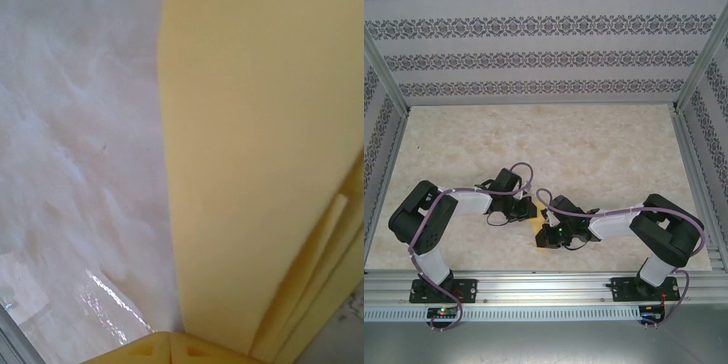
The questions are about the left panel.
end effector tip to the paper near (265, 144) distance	0.059 metres
